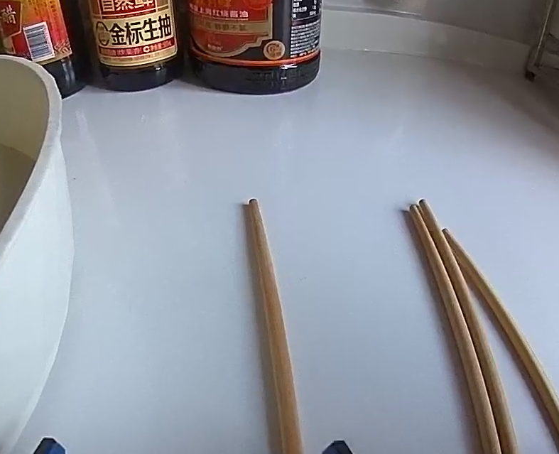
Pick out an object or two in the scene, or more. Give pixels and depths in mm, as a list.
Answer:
- white oval tub (25,354): 106 mm
- single chopstick (283,425): 142 mm

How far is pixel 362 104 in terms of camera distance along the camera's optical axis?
0.316m

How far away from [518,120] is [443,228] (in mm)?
212

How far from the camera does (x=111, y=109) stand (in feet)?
0.960

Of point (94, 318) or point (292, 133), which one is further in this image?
point (292, 133)

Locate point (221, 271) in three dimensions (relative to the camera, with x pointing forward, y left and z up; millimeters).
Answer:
(190, 25, -19)

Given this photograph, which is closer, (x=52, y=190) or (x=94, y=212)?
(x=52, y=190)

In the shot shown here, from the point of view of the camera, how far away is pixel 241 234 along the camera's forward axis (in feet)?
0.679

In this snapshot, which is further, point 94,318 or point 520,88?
point 520,88

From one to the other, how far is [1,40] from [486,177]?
360 millimetres

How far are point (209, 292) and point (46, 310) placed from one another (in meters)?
0.075

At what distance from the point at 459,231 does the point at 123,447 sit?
0.646ft

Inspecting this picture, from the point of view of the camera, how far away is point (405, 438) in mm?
143

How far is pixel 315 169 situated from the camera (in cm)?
25.0

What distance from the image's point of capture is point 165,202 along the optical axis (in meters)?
0.220

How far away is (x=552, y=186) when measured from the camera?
282 millimetres

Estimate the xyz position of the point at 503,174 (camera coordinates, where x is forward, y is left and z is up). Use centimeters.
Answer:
(27.8, -15.8, 4.5)

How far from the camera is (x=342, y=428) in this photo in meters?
0.143
